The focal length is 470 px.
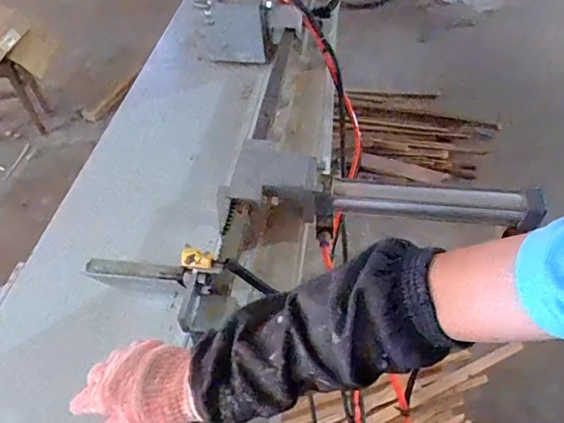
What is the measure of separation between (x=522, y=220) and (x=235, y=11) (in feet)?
2.200

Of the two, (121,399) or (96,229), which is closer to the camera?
(121,399)

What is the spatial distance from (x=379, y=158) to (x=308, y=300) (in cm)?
154.4

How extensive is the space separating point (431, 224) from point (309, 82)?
1.479ft

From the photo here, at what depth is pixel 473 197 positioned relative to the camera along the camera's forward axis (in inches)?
26.49

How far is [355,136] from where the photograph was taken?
104.3cm

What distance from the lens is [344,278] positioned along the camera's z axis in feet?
1.321

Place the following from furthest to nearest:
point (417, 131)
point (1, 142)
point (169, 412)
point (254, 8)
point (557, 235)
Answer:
point (1, 142), point (417, 131), point (254, 8), point (169, 412), point (557, 235)

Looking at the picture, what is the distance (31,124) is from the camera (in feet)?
7.235

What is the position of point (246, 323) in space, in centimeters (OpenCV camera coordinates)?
(-3.3, 10.5, 43.9)

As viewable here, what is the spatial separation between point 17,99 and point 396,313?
227.3 cm

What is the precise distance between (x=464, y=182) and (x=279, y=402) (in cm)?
180.1

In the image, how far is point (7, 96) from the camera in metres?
2.153

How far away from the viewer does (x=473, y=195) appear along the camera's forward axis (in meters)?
0.674

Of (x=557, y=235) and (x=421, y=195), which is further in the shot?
(x=421, y=195)

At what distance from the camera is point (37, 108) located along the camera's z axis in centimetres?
220.6

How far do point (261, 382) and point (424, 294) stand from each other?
163 millimetres

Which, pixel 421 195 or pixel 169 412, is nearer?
pixel 169 412

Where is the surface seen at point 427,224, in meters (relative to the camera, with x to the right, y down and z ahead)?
(0.227, 0.021, 0.716)

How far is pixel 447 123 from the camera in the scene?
82.13 inches

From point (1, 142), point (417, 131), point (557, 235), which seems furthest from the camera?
point (1, 142)

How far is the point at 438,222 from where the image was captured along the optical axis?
0.708 meters

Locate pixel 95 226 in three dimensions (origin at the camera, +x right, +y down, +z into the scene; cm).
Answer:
(-29.9, 2.5, 76.4)
